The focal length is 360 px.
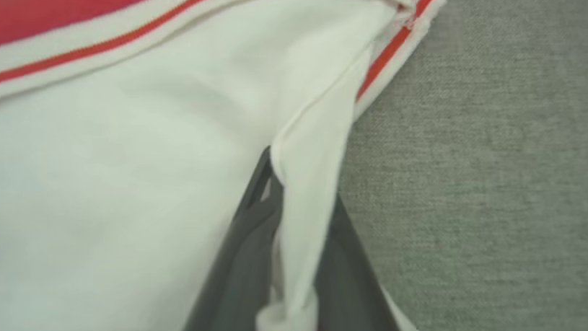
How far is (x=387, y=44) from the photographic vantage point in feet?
0.37

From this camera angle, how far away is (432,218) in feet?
0.35

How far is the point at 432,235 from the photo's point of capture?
0.345 feet

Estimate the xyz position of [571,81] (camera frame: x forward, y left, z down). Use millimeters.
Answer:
(117, -91, -28)

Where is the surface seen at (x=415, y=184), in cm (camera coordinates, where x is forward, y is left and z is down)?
(10.9, -3.6, 0.5)

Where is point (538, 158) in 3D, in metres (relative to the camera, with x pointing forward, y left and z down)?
(0.110, -0.074, -0.002)

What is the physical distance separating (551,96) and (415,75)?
0.04 meters

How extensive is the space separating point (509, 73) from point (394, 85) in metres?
0.04

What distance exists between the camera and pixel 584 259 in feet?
0.33

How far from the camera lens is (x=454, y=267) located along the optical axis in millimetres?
103

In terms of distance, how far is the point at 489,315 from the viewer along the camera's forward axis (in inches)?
3.91

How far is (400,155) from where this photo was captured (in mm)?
112

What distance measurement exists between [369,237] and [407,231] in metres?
0.01

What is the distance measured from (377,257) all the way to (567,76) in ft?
0.29

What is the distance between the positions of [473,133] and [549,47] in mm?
45

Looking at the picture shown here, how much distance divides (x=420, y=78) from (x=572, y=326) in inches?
3.14

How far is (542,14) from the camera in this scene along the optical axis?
12.6cm

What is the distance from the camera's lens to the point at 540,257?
10.3 cm
